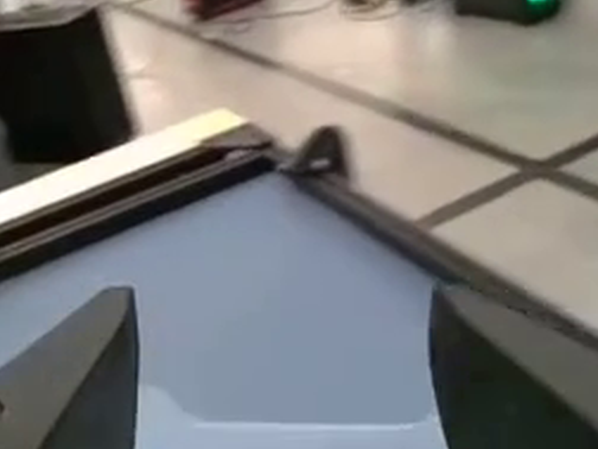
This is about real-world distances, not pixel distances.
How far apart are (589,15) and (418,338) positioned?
323.7 cm

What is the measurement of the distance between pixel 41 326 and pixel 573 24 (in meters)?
3.191

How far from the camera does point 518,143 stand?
250.6 cm

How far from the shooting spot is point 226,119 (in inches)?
32.07

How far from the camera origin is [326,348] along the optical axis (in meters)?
0.501

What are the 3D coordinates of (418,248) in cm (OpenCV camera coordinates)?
(8.3, 1.6, 55.8)

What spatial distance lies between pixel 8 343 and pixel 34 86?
7.561 feet

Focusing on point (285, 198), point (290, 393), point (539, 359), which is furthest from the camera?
point (285, 198)

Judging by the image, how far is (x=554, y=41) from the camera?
321.1 cm

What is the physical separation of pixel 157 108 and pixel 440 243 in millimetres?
2900

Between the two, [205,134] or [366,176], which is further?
[366,176]

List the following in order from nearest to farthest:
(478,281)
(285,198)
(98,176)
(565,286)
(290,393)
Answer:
(290,393) < (478,281) < (285,198) < (98,176) < (565,286)

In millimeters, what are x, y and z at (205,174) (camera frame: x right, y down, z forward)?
(-89, -47, 712)

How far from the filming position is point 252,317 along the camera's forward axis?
540mm

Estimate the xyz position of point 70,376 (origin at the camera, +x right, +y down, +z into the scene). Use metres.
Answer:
(-0.023, 0.015, 0.074)

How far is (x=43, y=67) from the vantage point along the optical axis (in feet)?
8.627

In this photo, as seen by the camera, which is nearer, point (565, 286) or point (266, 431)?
point (266, 431)

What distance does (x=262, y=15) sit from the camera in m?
4.214

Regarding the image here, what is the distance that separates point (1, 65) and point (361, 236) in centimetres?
237.9

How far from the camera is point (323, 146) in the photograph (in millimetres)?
691

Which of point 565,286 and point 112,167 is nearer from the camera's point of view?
point 112,167

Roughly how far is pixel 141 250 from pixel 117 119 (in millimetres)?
2314

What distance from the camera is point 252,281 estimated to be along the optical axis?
0.577 metres
